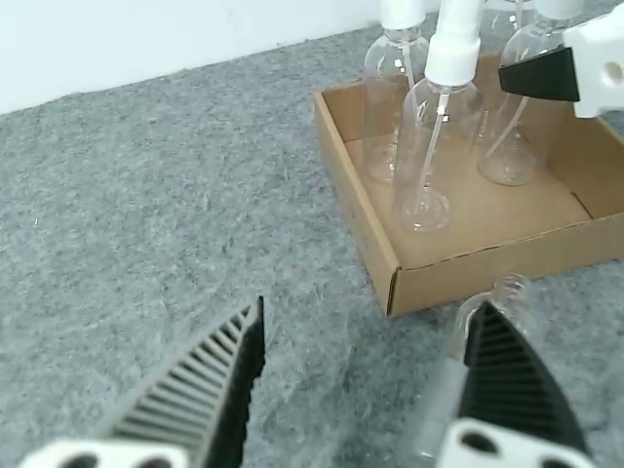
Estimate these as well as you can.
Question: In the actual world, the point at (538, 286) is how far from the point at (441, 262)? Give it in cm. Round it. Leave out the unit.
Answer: 8

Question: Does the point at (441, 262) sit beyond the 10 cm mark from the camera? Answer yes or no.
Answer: yes

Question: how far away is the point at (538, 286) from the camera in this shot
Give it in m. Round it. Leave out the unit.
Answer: 0.27

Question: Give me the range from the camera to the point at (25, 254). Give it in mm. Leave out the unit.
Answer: 340

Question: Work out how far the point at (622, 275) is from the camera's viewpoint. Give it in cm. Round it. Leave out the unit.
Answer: 27

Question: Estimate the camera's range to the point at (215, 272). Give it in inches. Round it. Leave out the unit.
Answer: 12

